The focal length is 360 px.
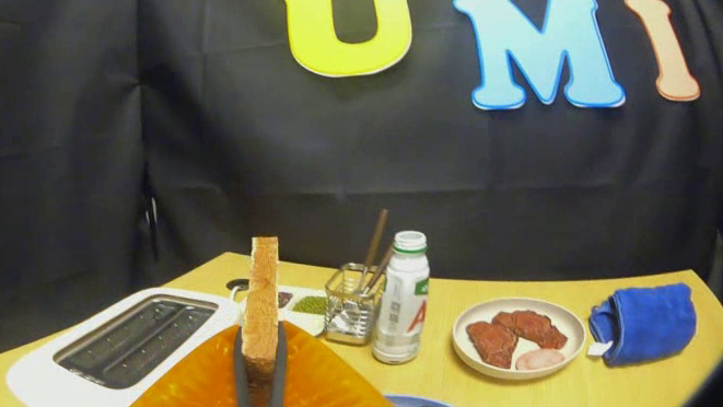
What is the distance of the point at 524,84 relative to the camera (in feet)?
2.131

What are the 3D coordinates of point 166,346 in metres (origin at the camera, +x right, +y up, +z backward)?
(-0.140, -0.131, -0.226)

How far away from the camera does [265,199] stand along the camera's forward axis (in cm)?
86.5

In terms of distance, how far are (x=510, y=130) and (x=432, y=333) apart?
1.507 ft

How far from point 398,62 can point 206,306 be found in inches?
25.89

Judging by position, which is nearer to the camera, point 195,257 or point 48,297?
point 48,297

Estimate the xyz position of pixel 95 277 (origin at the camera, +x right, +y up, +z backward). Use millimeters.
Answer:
(-734, -262, -796)

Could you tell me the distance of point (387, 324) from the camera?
42.4cm

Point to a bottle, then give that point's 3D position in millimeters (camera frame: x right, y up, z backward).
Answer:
(401, 297), at (52, -124, -407)

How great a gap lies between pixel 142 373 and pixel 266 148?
716 mm

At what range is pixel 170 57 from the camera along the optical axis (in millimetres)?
866

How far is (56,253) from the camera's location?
26.57 inches

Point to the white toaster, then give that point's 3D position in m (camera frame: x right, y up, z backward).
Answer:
[117,346], at (-0.181, -0.137, -0.214)

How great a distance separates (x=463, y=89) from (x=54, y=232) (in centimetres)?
105.9

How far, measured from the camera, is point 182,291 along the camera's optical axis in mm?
310

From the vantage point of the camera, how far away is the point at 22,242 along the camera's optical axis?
22.71 inches

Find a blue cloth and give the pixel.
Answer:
(644,322)

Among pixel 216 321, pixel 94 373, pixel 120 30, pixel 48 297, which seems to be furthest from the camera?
pixel 120 30

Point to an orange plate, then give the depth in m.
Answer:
[314,388], 0.093 m

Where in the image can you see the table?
(642, 400)

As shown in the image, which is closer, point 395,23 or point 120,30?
point 395,23

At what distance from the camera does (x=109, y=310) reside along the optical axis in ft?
0.846
